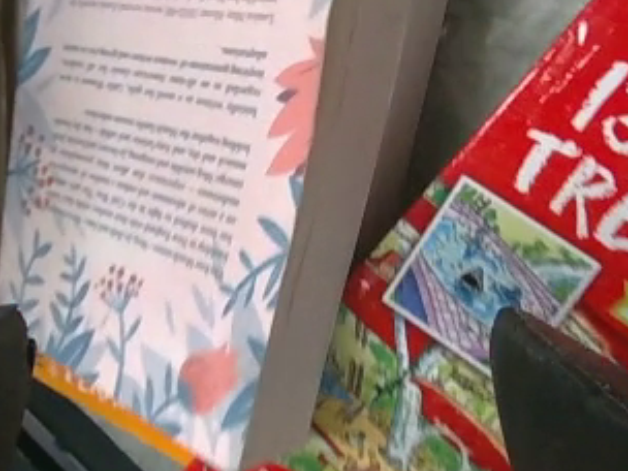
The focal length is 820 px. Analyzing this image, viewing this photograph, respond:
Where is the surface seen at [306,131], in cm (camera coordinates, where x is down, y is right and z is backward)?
(-2.4, -0.2, -18.8)

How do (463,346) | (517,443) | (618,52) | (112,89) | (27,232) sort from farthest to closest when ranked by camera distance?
(27,232) → (112,89) → (463,346) → (618,52) → (517,443)

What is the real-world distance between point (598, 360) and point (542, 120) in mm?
90

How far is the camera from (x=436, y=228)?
8.02 inches

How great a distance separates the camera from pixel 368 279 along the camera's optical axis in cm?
21.2

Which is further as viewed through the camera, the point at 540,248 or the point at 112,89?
the point at 112,89

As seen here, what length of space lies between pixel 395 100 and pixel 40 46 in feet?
0.38

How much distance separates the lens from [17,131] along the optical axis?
26.2 centimetres

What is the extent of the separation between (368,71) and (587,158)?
0.06 metres

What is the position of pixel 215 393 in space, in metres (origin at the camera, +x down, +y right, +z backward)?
(0.039, -0.025, -0.202)

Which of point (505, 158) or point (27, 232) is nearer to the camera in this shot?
point (505, 158)

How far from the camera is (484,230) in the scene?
7.83 inches

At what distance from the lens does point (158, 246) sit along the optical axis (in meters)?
0.22

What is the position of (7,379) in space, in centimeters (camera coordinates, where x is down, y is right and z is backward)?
(2.4, -5.2, -13.6)

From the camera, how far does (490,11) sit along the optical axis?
0.22 meters

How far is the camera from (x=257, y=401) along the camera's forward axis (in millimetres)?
196

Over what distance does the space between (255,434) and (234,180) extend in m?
0.06

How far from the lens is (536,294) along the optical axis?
7.69 inches

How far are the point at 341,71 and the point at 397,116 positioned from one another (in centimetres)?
3.7

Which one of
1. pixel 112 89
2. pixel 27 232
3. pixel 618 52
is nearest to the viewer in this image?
pixel 618 52

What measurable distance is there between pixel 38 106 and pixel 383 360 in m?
0.14

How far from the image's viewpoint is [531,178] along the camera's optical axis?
0.633 ft
